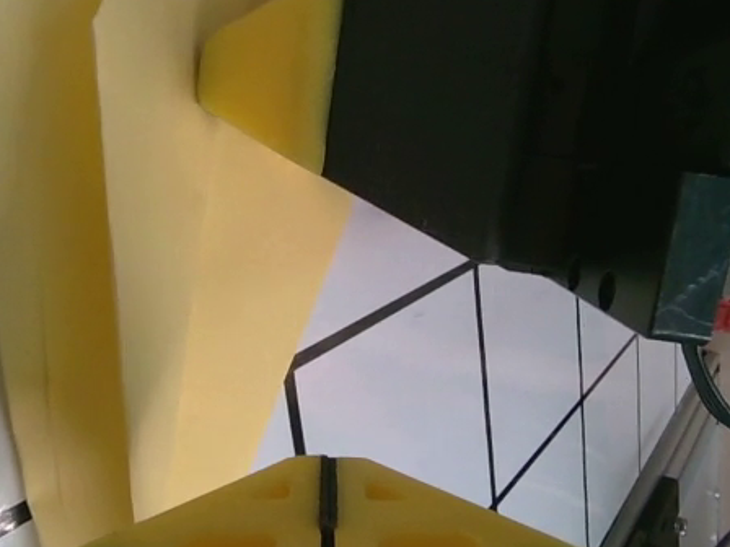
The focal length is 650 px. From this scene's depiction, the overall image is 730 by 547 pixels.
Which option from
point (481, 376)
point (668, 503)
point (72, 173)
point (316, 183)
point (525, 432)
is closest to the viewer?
point (72, 173)

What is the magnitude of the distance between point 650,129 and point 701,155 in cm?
1.4

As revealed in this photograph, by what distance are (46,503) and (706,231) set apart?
116 mm

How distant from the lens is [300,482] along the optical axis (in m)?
0.081

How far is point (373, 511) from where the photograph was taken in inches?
2.91

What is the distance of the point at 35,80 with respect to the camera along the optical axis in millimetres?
105

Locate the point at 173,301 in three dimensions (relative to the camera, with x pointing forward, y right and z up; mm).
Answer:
(131, -40, -6)

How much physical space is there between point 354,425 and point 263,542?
4.56 inches

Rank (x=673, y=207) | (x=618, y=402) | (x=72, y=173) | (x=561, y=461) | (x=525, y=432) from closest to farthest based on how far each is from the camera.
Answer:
(x=673, y=207), (x=72, y=173), (x=525, y=432), (x=561, y=461), (x=618, y=402)

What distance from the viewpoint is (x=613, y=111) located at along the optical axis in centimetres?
11.3

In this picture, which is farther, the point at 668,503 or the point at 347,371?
the point at 668,503

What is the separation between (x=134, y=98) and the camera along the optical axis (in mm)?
120

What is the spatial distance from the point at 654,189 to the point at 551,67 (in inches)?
1.12

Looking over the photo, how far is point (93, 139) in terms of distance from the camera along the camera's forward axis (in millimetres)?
114

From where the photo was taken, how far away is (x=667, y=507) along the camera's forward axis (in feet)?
1.539

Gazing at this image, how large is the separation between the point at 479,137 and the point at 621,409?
13.36 inches

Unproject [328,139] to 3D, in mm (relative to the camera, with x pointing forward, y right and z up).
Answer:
(110, -6, 23)

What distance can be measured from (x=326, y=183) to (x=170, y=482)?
0.265 feet

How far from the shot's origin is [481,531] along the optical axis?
71 millimetres

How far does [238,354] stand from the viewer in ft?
0.483

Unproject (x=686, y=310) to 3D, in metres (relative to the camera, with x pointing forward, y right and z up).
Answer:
(0.092, 0.044, -0.005)

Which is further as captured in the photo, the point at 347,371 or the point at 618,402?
the point at 618,402

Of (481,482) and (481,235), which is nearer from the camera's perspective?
(481,235)
